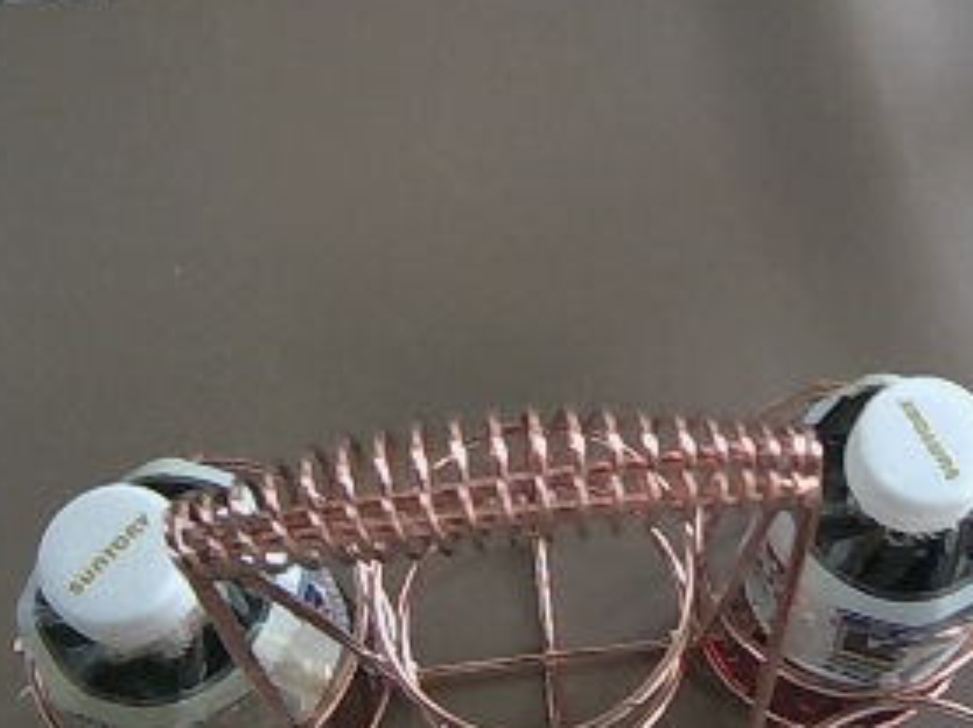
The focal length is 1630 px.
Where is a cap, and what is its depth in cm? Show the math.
Location: (925, 446)
Opposite edges: (887, 522), (956, 385)
Size in the image = sqrt((956 - 887)**2 + (522 - 385)**2) = 153 px
Real size ~ 3.3 cm
Distance from the camera = focal length * real size / size in the image = 1630 * 3.3 / 153 = 35.2 cm
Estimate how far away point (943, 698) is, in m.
0.531
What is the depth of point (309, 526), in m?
0.227
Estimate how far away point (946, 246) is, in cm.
60.1
